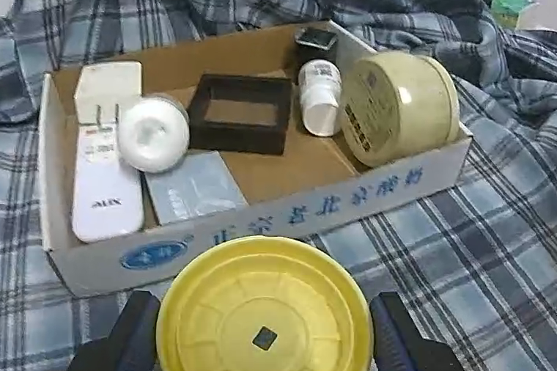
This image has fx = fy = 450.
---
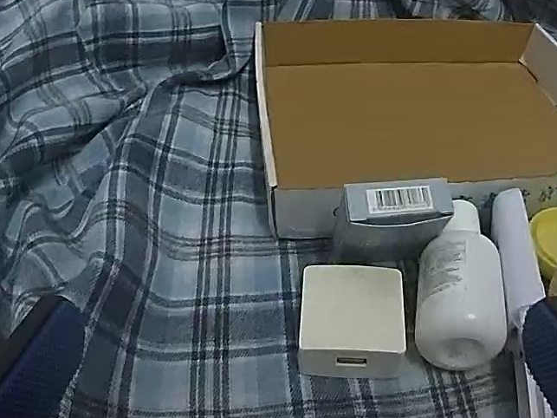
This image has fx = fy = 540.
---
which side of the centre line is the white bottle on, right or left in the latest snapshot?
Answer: Right.
